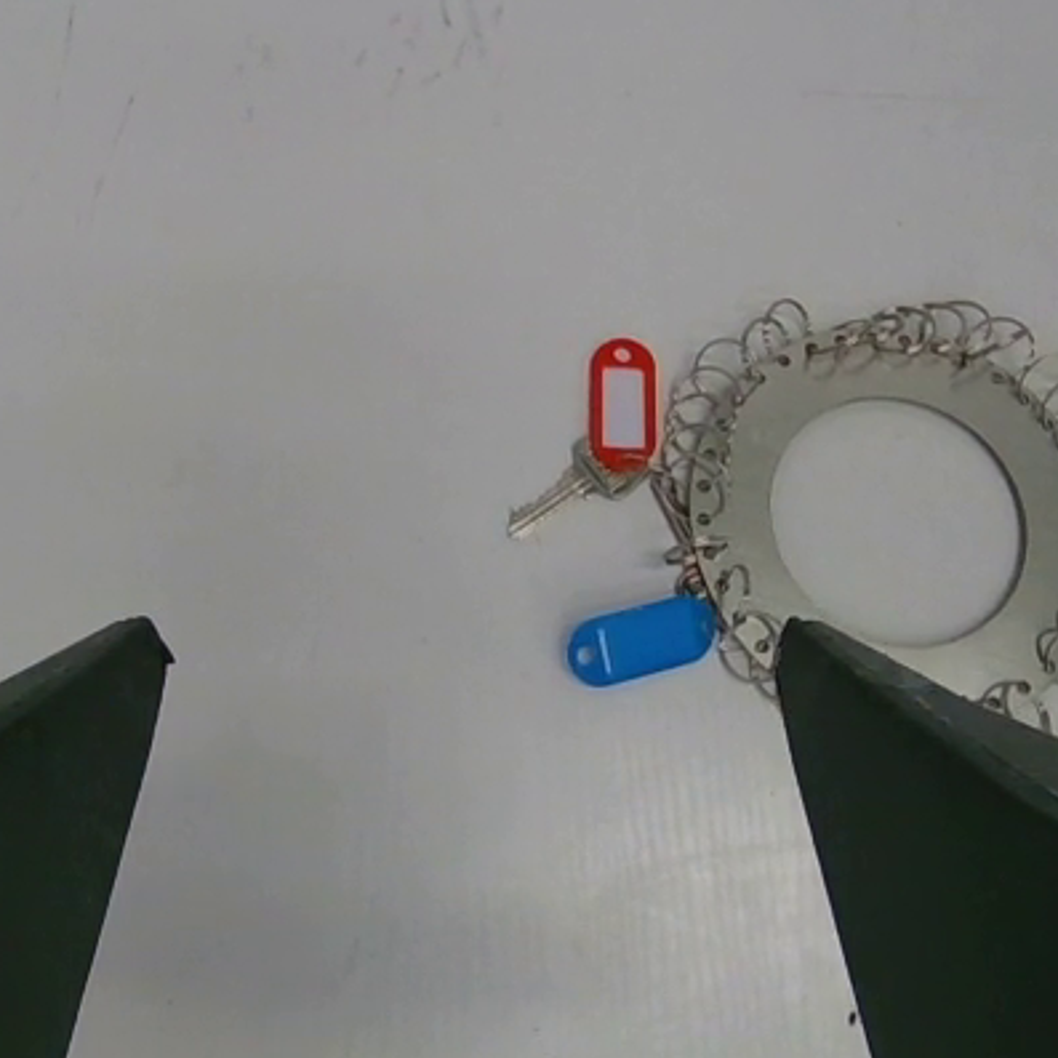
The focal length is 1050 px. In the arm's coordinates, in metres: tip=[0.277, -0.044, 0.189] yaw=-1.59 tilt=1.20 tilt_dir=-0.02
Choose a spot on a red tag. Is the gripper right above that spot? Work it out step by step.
Red tag: pixel (622, 369)
Spot straight below the gripper: (471, 758)
Gap right in the image: about 0.051 m
Gap up in the image: about 0.129 m
Image right, in the arm's axes = (cos(yaw), sin(yaw)) = (cos(-1.59), sin(-1.59)) = (-0.019, -1.000)
Image up, in the arm's axes = (-sin(yaw), cos(yaw)) = (1.000, -0.019)
Move = gap right * image right + gap up * image up = 0.051 * (-0.019, -1.000) + 0.129 * (1.000, -0.019) = (0.128, -0.053) m
Target = tip + move = (0.277, -0.044) + (0.128, -0.053) = (0.405, -0.097) m
Length of the move = sqrt(0.128^2 + (-0.053)^2) = 0.139 m
Lined up (within 0.02 m)? 0.139 >= 0.02, so no
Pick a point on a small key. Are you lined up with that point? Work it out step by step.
Small key: pixel (587, 478)
Spot straight below the gripper: (471, 758)
Gap right in the image: about 0.037 m
Gap up in the image: about 0.090 m
Image right, in the arm's axes = (cos(yaw), sin(yaw)) = (cos(-1.59), sin(-1.59)) = (-0.019, -1.000)
Image up, in the arm's axes = (-sin(yaw), cos(yaw)) = (1.000, -0.019)
Move = gap right * image right + gap up * image up = 0.037 * (-0.019, -1.000) + 0.090 * (1.000, -0.019) = (0.089, -0.039) m
Target = tip + move = (0.277, -0.044) + (0.089, -0.039) = (0.366, -0.083) m
Length of the move = sqrt(0.089^2 + (-0.039)^2) = 0.097 m
Lined up (within 0.02 m)? 0.097 >= 0.02, so no
